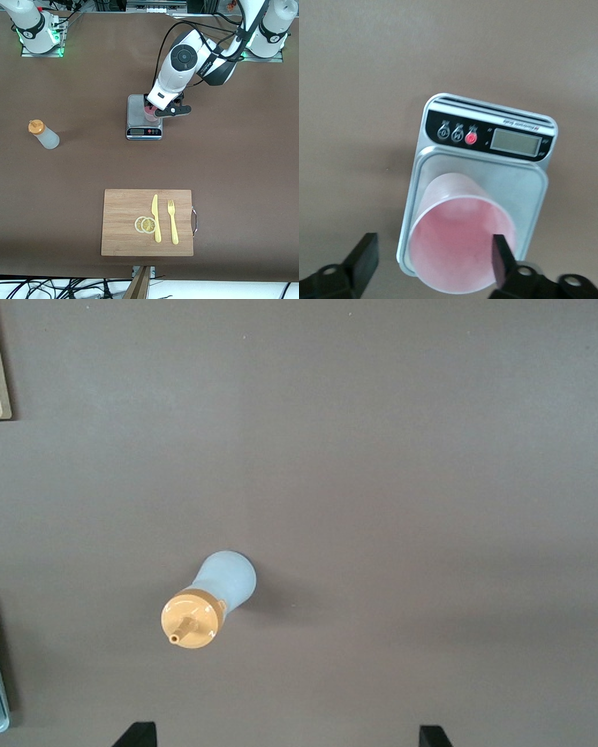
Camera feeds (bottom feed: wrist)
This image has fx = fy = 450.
- fingertips to the bottle at (x=209, y=598) along approach axis: 24.7 centimetres
- the bottle at (x=209, y=598) left or right of hand: Left
- the bottle at (x=209, y=598) offset above or below gripper aim (wrist camera): 0.7 centimetres up
